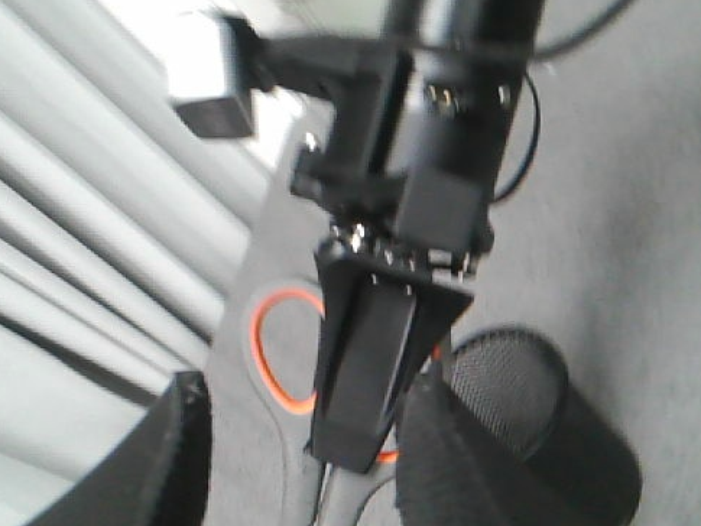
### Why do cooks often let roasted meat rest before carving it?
Resting helps the meat hold on to its juices when it's cut.

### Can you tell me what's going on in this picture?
A black mechanical arm or gripper is held over a grey surface with a dark mesh container and an orange-and-grey looped handle, next to pale folds of what looks like a curtain.

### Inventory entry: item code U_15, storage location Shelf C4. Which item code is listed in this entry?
U_15

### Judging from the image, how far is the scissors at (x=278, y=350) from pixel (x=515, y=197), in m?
0.277

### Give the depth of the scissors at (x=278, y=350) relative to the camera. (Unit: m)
0.725

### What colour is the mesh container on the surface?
The mesh container is black.

